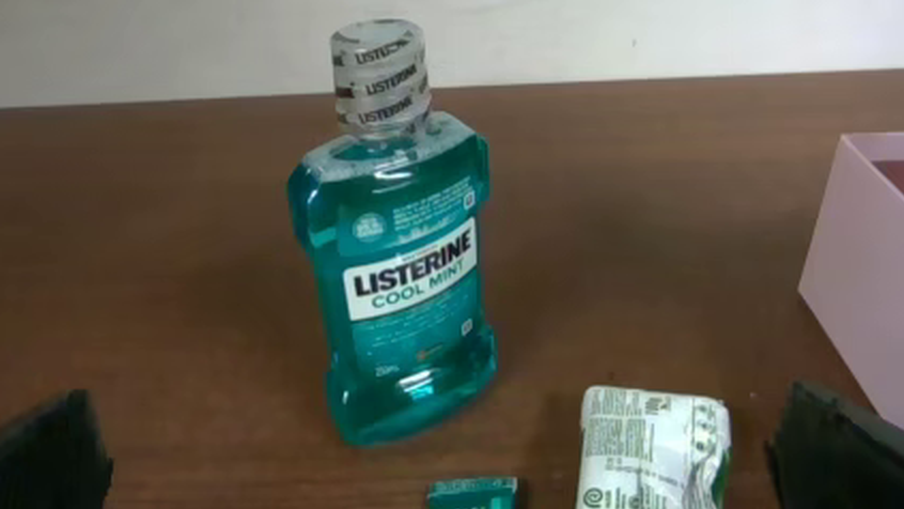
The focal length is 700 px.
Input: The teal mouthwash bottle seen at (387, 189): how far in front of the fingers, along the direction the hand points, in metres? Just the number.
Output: 0.141
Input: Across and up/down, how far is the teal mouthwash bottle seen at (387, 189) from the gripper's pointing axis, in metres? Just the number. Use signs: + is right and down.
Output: (-0.019, 0.036)
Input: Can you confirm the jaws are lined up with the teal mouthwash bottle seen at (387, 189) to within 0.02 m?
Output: No
